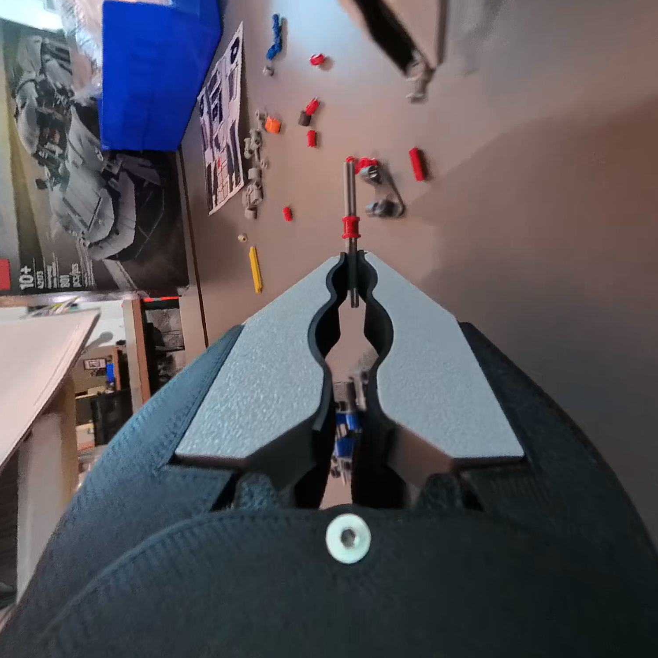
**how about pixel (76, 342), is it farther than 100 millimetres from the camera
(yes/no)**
yes

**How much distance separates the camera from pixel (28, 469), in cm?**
30 centimetres

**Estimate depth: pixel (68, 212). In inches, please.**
20 inches

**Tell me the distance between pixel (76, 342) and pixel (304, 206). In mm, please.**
226 millimetres

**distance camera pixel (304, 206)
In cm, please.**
25 centimetres

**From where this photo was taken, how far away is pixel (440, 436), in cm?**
7 centimetres

